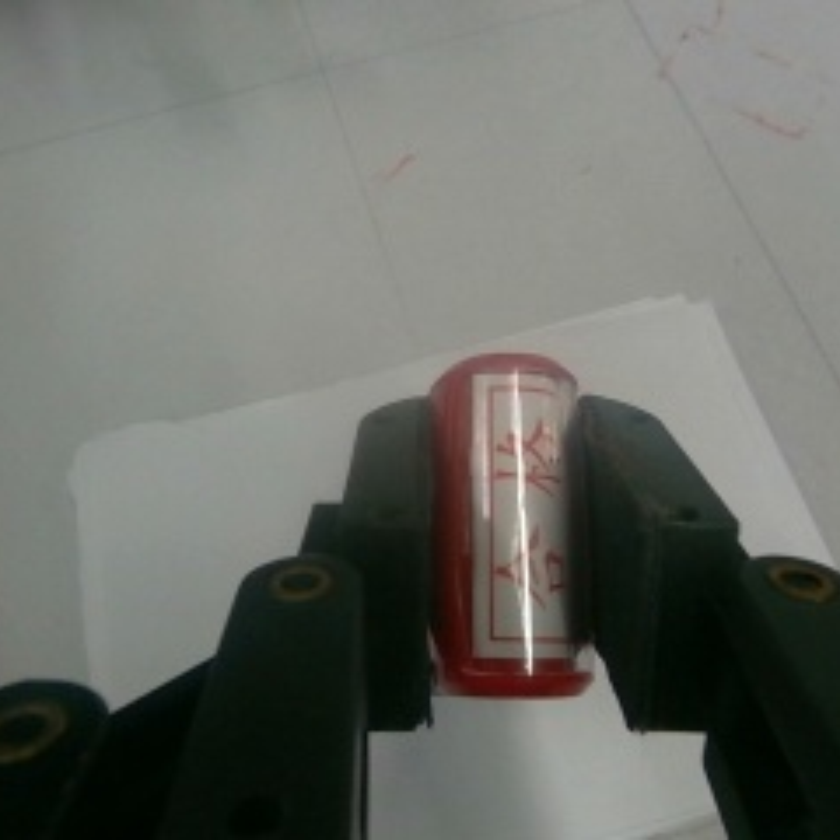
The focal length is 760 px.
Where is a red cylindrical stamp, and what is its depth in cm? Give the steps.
Pixel: (505, 617)
Edge pixels: (508, 354), (513, 694)
Size in pixels = sqrt((513 - 508)^2 + (694 - 354)^2) = 340 px
Physical size: about 4.0 cm
Depth = focal length * physical size / size in pixels = 760 * 4.0 / 340 = 8.9 cm
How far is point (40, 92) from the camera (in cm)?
21.3
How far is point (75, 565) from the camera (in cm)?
16.5
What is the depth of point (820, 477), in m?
0.17
